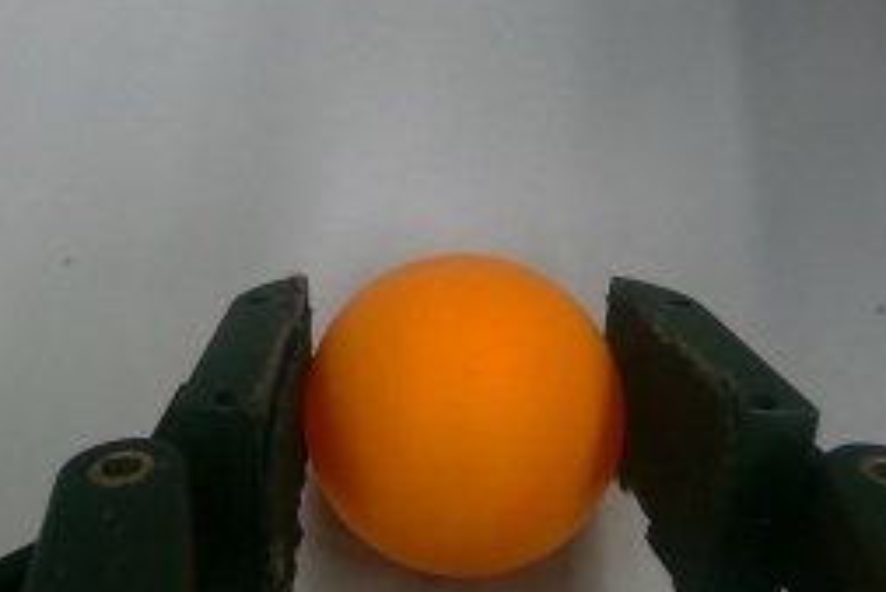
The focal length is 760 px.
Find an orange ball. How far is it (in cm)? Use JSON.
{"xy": [460, 411], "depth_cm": 6.9}
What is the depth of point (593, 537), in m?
0.110
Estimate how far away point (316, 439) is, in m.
0.080
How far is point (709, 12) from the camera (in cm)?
14.4
